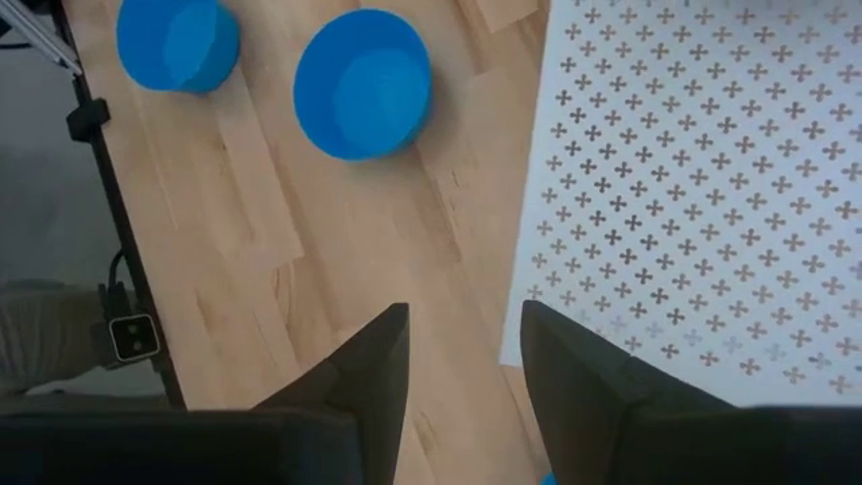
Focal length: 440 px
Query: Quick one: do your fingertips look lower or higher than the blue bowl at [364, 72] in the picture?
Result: lower
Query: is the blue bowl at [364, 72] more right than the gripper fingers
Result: nope
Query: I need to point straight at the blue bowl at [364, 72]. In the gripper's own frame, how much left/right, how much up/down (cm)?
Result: left: 6.7cm / up: 6.5cm
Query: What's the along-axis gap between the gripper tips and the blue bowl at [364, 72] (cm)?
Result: approximately 31.9cm
